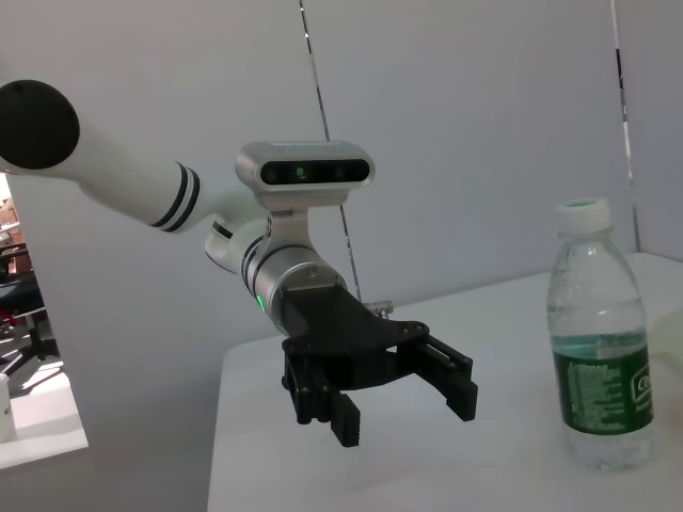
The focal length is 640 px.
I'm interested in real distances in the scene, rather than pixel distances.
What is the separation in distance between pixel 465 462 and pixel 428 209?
48.3 centimetres

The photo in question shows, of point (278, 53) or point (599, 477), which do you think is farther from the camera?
point (278, 53)

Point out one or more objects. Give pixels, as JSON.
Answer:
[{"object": "water bottle", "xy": [598, 352]}]

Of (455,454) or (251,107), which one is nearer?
(455,454)

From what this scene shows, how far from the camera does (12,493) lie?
912 mm

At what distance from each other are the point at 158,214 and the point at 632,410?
1.214ft

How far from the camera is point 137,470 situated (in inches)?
36.60

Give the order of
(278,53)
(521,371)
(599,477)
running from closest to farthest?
(599,477) → (521,371) → (278,53)

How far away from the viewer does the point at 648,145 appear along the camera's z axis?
34.54 inches

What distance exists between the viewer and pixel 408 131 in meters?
0.88

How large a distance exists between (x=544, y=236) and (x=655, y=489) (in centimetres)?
56.9

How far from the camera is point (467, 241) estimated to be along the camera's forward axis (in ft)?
3.04

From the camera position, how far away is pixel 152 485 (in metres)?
0.94

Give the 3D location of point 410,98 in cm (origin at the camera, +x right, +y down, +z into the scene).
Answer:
(8.3, -21.5, 87.4)

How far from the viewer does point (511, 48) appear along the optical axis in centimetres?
87.6

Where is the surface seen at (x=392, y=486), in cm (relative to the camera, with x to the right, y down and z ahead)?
(3.1, 16.6, 46.9)

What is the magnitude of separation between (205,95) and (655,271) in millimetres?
622

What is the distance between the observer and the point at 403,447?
521 mm
